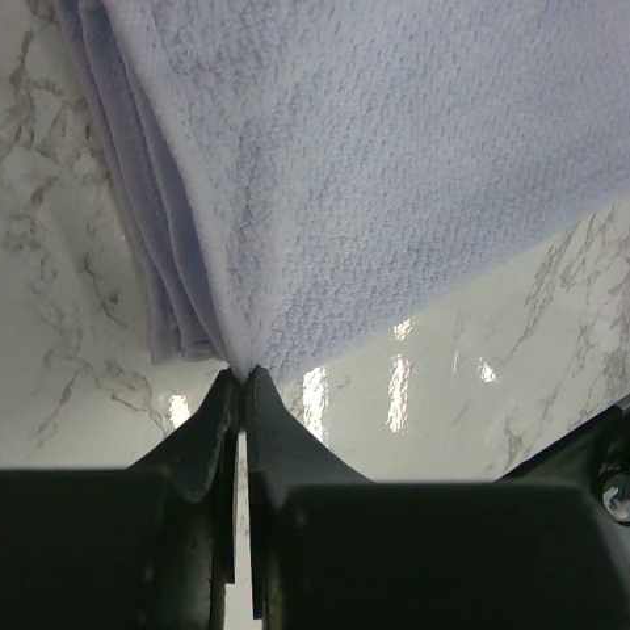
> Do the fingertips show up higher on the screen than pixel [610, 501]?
Yes
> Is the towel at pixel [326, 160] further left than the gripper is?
No
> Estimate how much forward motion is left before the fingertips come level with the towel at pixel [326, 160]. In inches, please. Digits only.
2.0
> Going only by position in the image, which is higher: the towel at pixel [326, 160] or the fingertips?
The towel at pixel [326, 160]
